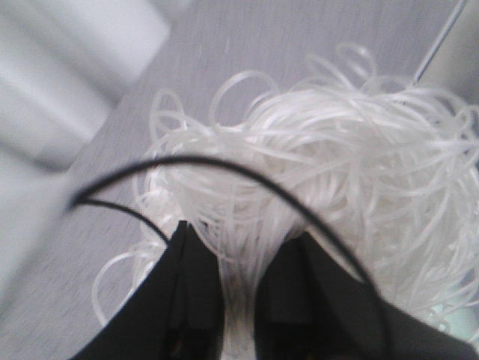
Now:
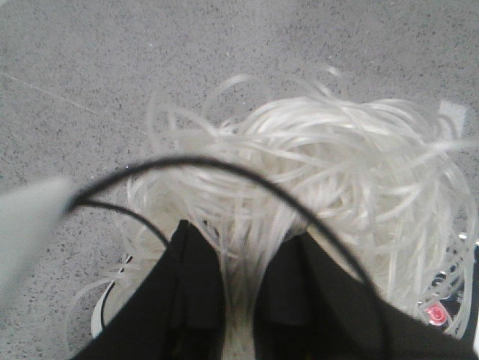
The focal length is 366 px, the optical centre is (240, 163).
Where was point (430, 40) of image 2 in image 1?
out of view
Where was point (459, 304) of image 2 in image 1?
out of view
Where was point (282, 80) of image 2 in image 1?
out of view
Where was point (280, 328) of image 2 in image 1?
on the gripper
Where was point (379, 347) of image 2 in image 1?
on the gripper
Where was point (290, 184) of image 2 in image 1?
moved
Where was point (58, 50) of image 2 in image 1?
out of view
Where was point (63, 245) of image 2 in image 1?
hidden
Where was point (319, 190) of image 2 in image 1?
moved
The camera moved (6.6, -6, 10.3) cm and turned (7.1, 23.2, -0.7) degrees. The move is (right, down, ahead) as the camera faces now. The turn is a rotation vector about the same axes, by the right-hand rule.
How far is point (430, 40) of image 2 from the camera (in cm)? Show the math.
In image 1: out of view, so can't triangulate
Depth ≈ 34.4 cm
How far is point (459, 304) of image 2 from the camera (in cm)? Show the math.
In image 1: out of view, so can't triangulate
Depth ≈ 19.4 cm
